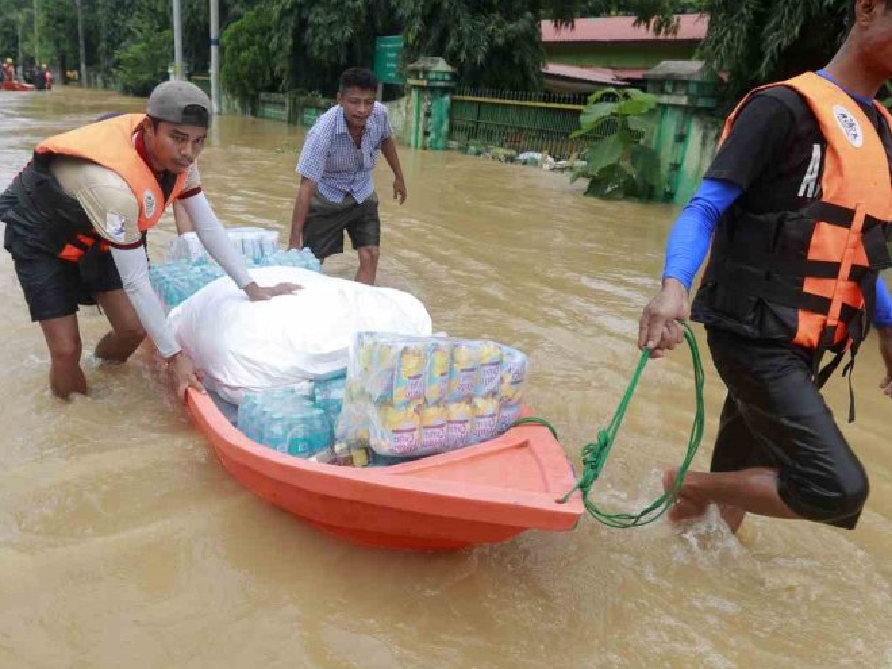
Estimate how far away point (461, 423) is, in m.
2.369
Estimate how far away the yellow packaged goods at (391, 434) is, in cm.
228.5
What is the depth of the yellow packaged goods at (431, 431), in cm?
233.2
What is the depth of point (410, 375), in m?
2.285
